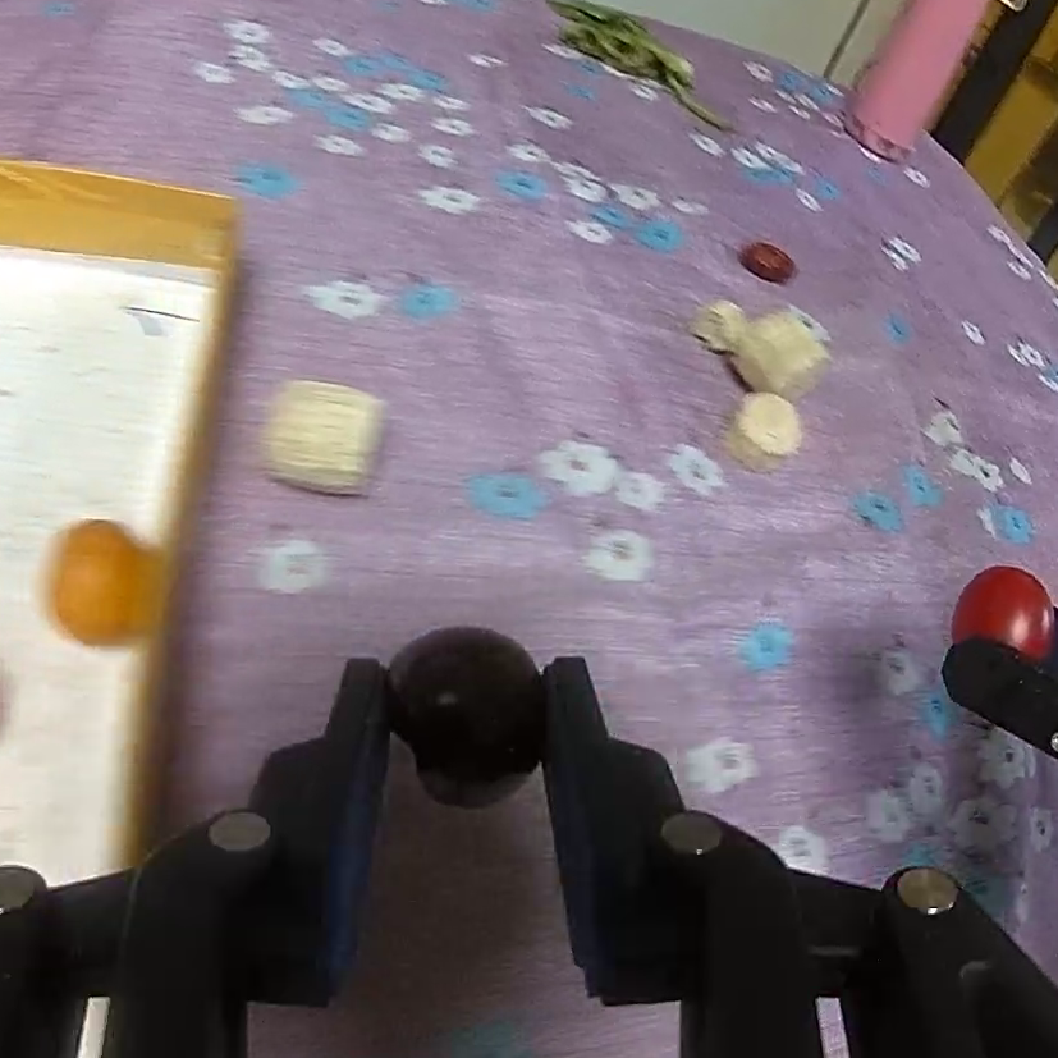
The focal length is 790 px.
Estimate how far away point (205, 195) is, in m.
0.243
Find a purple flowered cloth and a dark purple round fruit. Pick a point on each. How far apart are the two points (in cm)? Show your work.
Purple flowered cloth: at (601, 174), depth: about 39.8 cm
Dark purple round fruit: at (470, 737), depth: about 10.4 cm
Offset across the image: about 21.3 cm
Depth offset = 39.8 - 10.4 = 29.4 cm
Total distance = sqrt(offset across the image^2 + depth offset^2) = sqrt(21.3^2 + 29.4^2) = 36.3 cm
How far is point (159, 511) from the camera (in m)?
0.215
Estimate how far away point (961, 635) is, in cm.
17.8
